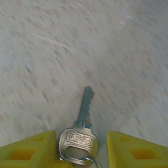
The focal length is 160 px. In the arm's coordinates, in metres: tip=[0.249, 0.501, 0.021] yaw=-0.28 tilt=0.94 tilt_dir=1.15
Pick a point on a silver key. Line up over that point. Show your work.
Silver key: at (79, 136)
Where the gripper would land: (78, 140)
Offset right in the picture ≈ 0.000 m
Offset up in the picture ≈ 0.002 m
Picture right, in the arm's axes = (cos(yaw), sin(yaw)) = (cos(-0.28), sin(-0.28)) = (0.961, -0.276)
Picture up, in the arm's axes = (-sin(yaw), cos(yaw)) = (0.276, 0.961)
Move = offset right × picture right + offset up × picture up = 0.000 × (0.961, -0.276) + 0.002 × (0.276, 0.961) = (0.001, 0.002) m
Target = tip + move = (0.249, 0.501) + (0.001, 0.002) = (0.250, 0.503) m
Distance to move = √(0.001² + 0.002²) = 0.002 m
Already lined up (within 0.02 m)? 0.002 < 0.02, so yes
